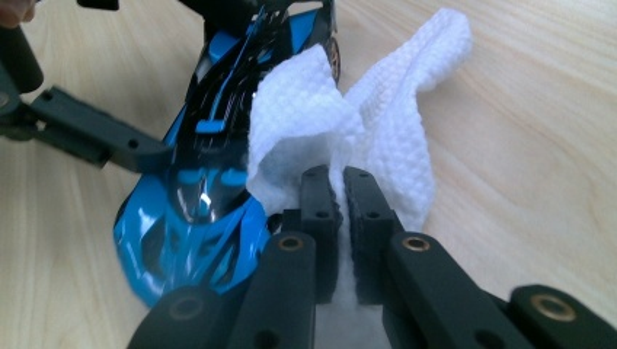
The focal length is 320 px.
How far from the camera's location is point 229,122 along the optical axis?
0.107 m

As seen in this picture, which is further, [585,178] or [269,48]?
[269,48]

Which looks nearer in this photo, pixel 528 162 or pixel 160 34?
pixel 528 162

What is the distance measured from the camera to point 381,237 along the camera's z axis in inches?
2.83

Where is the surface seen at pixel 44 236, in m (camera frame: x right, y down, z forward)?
(-0.127, 0.030, 0.151)

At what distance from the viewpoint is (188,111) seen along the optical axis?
124mm

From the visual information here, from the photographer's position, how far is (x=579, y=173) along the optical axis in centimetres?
10.5

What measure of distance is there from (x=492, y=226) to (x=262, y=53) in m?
0.110

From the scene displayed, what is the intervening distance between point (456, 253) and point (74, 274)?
0.152 metres

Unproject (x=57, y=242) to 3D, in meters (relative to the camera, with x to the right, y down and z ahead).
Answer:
(-0.117, 0.032, 0.147)

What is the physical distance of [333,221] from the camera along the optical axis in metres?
0.072

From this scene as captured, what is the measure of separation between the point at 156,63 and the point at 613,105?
23.9cm

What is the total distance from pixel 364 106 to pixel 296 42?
48 mm

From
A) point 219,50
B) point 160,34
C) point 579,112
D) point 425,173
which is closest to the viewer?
point 425,173

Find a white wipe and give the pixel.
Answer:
(364, 122)

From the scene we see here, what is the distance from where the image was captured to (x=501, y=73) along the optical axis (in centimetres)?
13.5

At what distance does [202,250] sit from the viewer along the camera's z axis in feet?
0.326

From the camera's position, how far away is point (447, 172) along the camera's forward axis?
0.384 feet
